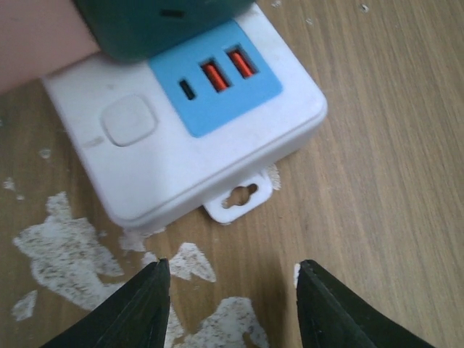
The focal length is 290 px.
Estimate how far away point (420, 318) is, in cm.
10.5
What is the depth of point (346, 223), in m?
0.11
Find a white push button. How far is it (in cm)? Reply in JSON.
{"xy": [129, 119], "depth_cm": 8.7}
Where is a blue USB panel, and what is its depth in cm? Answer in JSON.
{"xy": [215, 76], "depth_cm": 9.3}
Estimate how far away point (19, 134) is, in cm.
11.8
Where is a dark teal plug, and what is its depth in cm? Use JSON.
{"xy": [160, 22], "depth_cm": 7.9}
